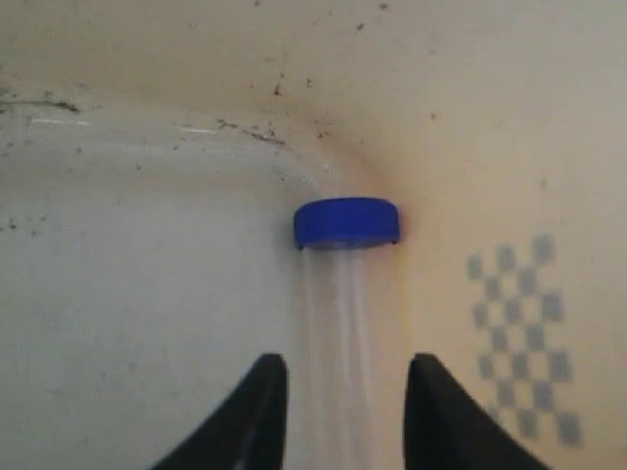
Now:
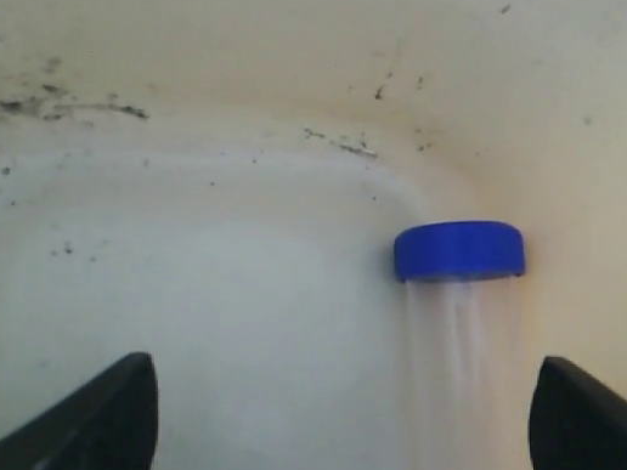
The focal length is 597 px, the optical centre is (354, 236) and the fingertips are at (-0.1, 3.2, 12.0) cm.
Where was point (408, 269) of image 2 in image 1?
[302, 238]
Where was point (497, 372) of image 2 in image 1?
[376, 324]
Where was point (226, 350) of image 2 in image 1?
[151, 309]
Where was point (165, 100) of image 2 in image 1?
[95, 97]
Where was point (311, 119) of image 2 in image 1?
[224, 112]
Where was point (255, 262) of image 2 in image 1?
[177, 236]
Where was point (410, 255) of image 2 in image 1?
[304, 226]
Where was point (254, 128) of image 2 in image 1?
[175, 119]
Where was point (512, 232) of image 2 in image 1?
[388, 207]
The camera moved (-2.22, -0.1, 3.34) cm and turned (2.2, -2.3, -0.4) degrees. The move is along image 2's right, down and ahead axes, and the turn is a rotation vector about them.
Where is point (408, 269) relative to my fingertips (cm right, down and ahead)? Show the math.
In image 1: (302, 238)
Lens distortion: small
Without the rotation = (302, 238) rotated by (-2.2, 2.3, 0.4) degrees = (326, 261)
Disparity in x = 326 - 408 = -82 px
Pixels from centre = 326 - 354 = -28 px
Depth = (focal length * move right - pixels from centre * move ahead) / disparity = (597 * (-2.22) - (-28) * 3.34) / (-82) = (-1325.34 - (-93.52)) / (-82) = -1231.82 / (-82) = 15.0 cm
Right of the camera = (x - centre x) * depth / focal length = (408 - 354) * 15.0 / 597 = 1.4 cm
Down from the camera = (y - centre y) * depth / focal length = (269 - 236) * 15.0 / 597 = 0.8 cm
From the fingertips = (right, down, depth) - fingertips = (1.4, 0.8, 15.0) - (-0.1, 3.2, 12.0) = (1.5, -2.4, 3.0) cm
Is that point where the fingertips would close? no
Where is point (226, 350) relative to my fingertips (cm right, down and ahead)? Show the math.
In image 1: (151, 309)
Lens distortion: small
Without the rotation = (151, 309) rotated by (-2.2, 2.3, 0.4) degrees = (176, 330)
Disparity in x = 176 - 226 = -50 px
Pixels from centre = 176 - 354 = -178 px
Depth = (focal length * move right - pixels from centre * move ahead) / disparity = (597 * (-2.22) - (-178) * 3.34) / (-50) = (-1325.34 - (-594.52)) / (-50) = -730.82 / (-50) = 14.6 cm
Right of the camera = (x - centre x) * depth / focal length = (226 - 354) * 14.6 / 597 = -3.1 cm
Down from the camera = (y - centre y) * depth / focal length = (350 - 236) * 14.6 / 597 = 2.8 cm
From the fingertips = (right, down, depth) - fingertips = (-3.1, 2.8, 14.6) - (-0.1, 3.2, 12.0) = (-3.0, -0.4, 2.6) cm
Is that point where the fingertips would close? no
